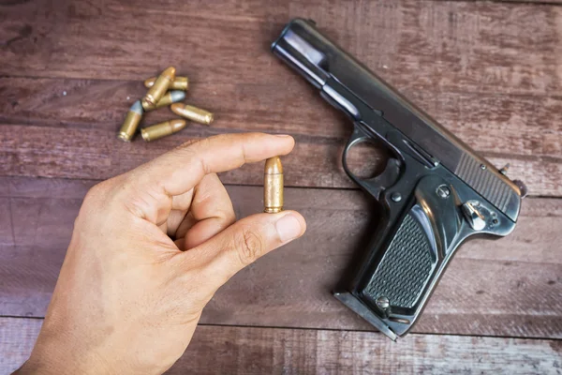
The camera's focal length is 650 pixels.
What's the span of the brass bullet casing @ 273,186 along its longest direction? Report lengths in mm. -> 29 millimeters
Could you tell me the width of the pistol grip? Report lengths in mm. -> 42 millimeters
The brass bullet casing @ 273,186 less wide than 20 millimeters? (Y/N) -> Y
